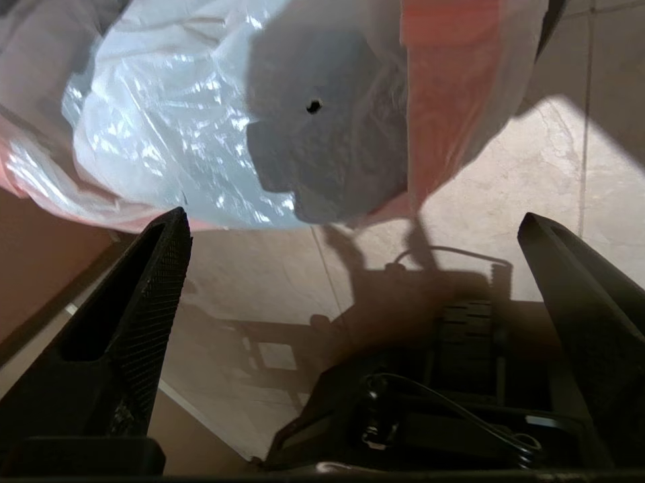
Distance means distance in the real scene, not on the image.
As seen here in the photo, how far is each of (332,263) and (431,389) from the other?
0.711 feet

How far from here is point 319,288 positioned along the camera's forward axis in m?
0.610

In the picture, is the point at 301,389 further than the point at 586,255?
Yes

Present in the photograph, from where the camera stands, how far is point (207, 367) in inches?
33.29

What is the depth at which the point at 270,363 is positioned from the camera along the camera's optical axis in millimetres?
761

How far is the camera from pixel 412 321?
0.595 meters

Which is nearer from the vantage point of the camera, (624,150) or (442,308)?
(624,150)

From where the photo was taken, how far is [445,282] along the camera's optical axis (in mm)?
545

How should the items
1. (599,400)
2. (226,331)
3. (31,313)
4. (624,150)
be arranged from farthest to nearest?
(226,331) → (31,313) → (624,150) → (599,400)

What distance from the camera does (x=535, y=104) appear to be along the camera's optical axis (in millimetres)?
404

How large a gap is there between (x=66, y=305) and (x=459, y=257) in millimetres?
530

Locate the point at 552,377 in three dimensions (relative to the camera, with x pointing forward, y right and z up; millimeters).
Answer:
(511, 274, -162)

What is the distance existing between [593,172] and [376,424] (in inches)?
12.75

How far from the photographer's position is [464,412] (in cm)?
39.6

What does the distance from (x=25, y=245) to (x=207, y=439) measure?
722 millimetres

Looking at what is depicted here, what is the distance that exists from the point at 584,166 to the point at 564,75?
0.091 m

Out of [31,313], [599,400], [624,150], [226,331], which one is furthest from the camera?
[226,331]

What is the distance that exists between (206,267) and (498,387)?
1.460 feet

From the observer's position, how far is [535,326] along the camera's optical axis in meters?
0.533

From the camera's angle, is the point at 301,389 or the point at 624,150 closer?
the point at 624,150

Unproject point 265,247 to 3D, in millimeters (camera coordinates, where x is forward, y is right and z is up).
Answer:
(603, -80, -9)

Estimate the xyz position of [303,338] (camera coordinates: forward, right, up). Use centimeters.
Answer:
(68.6, -3.1, -15.3)

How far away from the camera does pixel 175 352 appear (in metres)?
0.859
